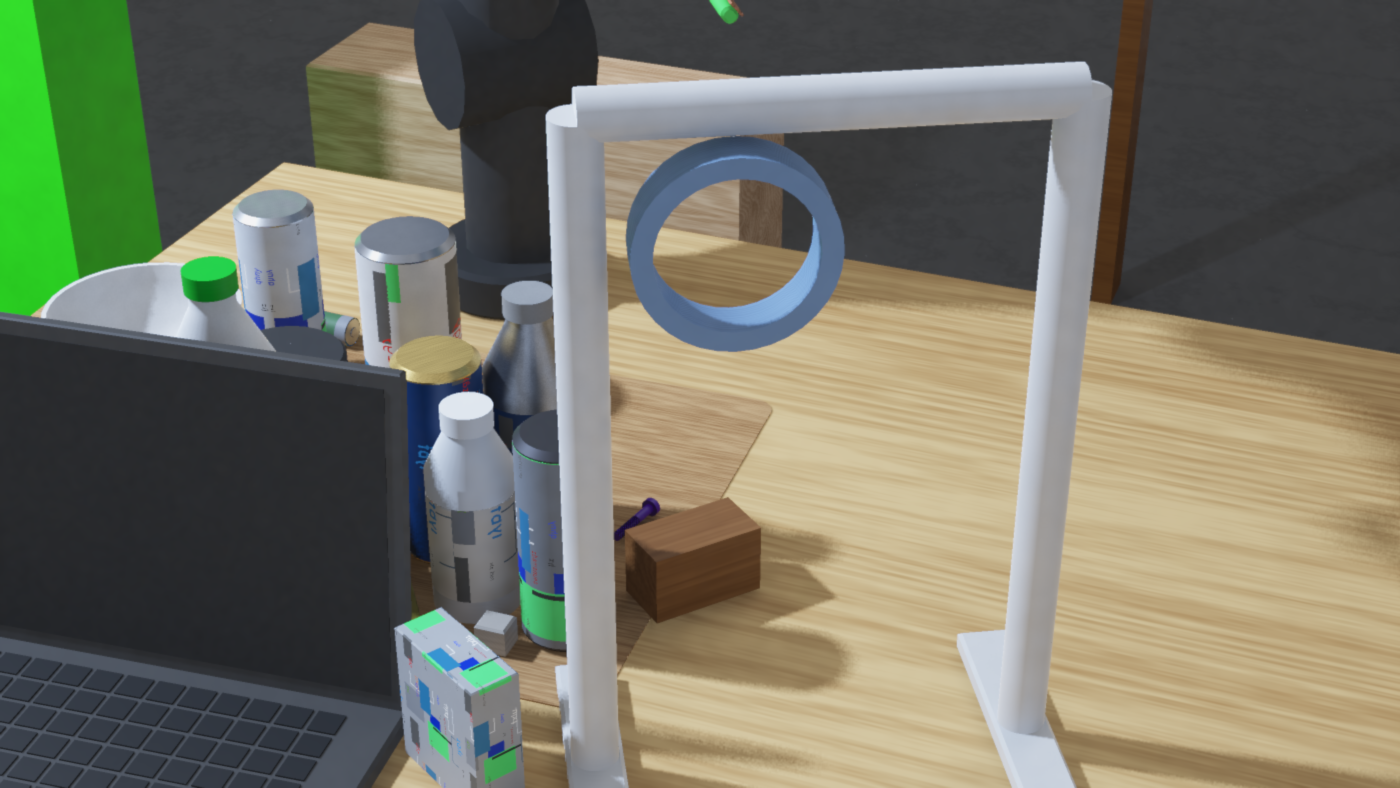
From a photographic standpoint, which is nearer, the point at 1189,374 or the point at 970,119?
the point at 970,119

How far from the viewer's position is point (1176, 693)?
115.9 cm

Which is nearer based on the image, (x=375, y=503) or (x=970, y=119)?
(x=970, y=119)

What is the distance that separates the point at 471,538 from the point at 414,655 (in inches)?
5.11

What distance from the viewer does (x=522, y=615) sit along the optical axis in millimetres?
1193

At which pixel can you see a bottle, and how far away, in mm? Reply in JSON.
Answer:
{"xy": [471, 513], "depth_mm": 1173}

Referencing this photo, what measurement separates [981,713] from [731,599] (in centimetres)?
17.1

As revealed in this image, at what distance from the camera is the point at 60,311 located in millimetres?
1439

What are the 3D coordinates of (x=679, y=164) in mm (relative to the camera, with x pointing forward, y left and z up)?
(916, 9, 101)

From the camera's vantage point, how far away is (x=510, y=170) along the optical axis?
149.5 centimetres

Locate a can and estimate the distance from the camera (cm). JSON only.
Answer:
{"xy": [279, 260], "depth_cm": 138.1}

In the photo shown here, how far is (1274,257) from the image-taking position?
3.698 meters

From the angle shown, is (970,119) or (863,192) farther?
(863,192)

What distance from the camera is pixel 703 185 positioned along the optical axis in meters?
0.910

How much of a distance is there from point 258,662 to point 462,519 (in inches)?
5.35

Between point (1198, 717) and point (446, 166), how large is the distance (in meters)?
1.866

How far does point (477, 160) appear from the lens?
1.500 meters

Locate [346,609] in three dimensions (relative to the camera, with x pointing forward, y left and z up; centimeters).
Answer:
(111.1, 18.8, -11.4)

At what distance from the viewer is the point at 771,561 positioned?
49.93 inches
